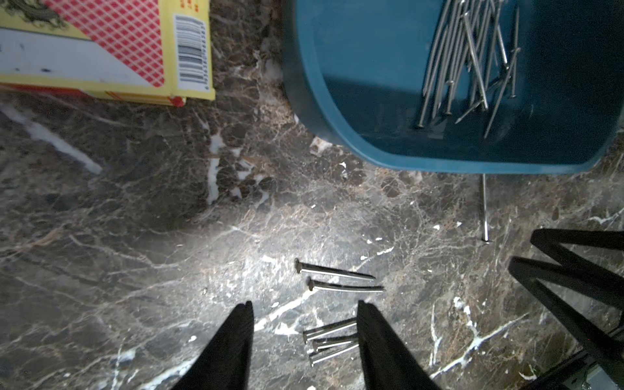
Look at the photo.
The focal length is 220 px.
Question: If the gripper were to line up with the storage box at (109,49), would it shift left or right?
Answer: left

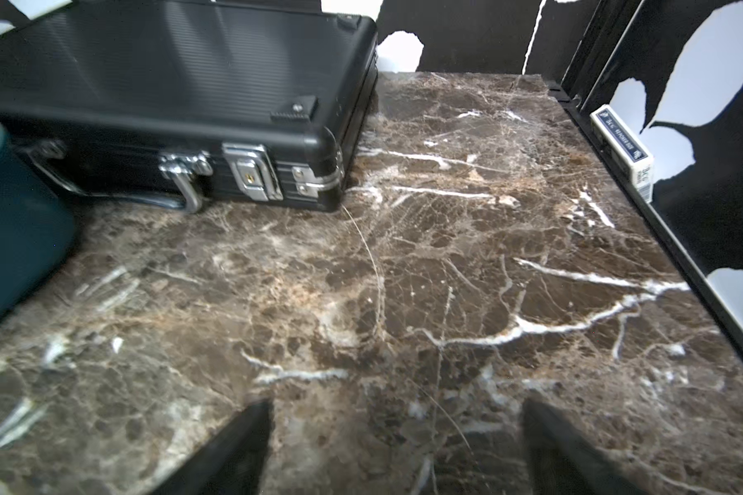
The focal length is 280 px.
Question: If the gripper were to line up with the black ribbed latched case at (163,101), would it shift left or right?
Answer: left

